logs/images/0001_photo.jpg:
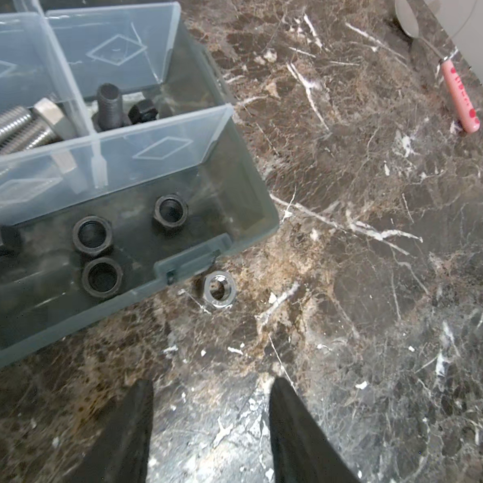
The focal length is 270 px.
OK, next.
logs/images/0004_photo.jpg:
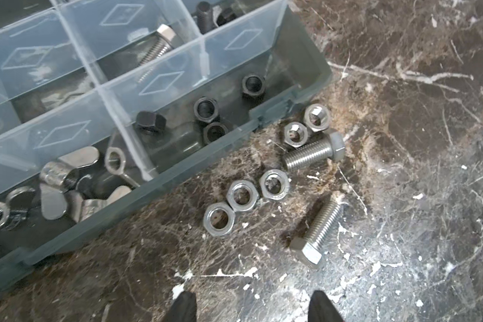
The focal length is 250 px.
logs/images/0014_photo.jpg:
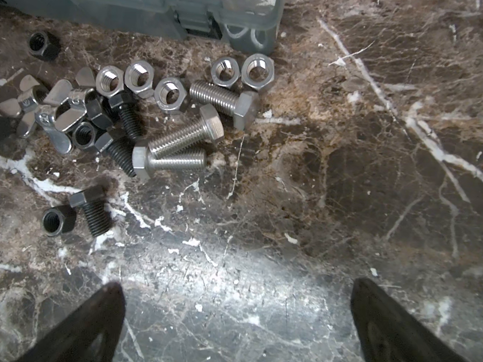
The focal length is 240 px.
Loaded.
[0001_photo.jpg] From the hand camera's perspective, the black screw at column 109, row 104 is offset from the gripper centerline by 83 millimetres up.
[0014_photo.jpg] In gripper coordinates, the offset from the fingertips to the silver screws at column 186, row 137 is 34 millimetres to the left, 25 millimetres up and 91 millimetres forward.
